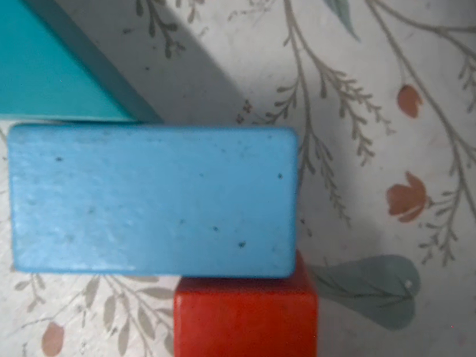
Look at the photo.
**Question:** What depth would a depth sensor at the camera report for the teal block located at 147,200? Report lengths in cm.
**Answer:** 7.7

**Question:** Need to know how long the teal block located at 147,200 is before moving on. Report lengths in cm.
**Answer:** 5.7

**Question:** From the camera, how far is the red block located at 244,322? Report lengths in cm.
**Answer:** 7.7

